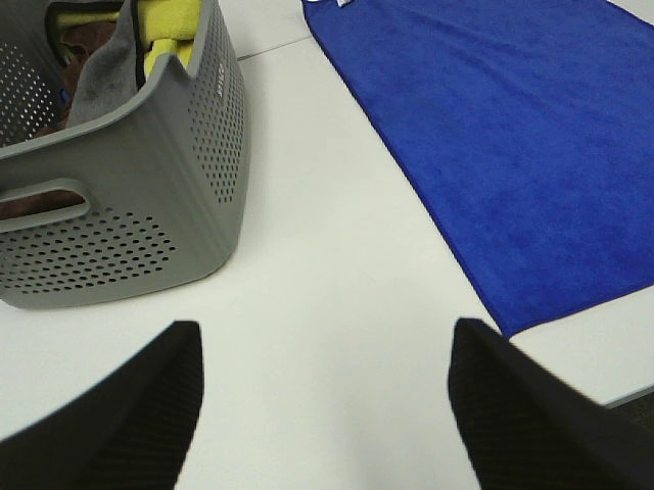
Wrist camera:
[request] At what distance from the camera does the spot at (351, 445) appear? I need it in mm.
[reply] ~347 millimeters
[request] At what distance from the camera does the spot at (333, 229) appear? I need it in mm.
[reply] ~473 millimeters
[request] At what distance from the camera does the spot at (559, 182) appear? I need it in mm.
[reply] ~454 millimeters
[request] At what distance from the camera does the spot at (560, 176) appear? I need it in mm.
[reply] ~458 millimeters
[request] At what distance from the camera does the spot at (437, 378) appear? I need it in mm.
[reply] ~365 millimeters
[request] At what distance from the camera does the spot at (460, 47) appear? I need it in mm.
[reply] ~611 millimeters
